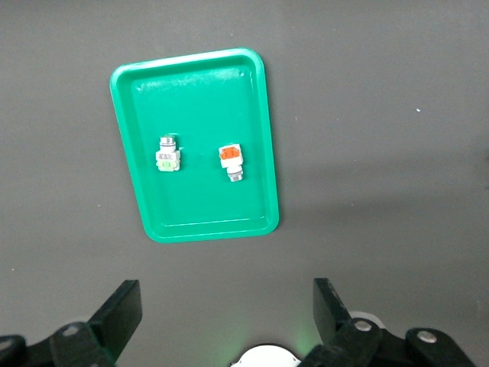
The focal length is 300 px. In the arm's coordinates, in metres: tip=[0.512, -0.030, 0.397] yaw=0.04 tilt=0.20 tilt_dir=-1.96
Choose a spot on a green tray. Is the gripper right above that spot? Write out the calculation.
Green tray: pixel (206, 99)
Spot straight below the gripper: (258, 162)
Error right in the image: about -0.089 m
Error up in the image: about 0.115 m
Image right, in the arm's axes = (cos(yaw), sin(yaw)) = (cos(0.04), sin(0.04)) = (0.999, 0.040)
Image up, in the arm's axes = (-sin(yaw), cos(yaw)) = (-0.040, 0.999)
Move = error right * image right + error up * image up = -0.089 * (0.999, 0.040) + 0.115 * (-0.040, 0.999) = (-0.094, 0.111) m
Target = tip + move = (0.512, -0.030) + (-0.094, 0.111) = (0.418, 0.081) m
Distance to move = sqrt((-0.094)^2 + 0.111^2) = 0.145 m
Lined up (within 0.02 m)? 0.145 >= 0.02, so no
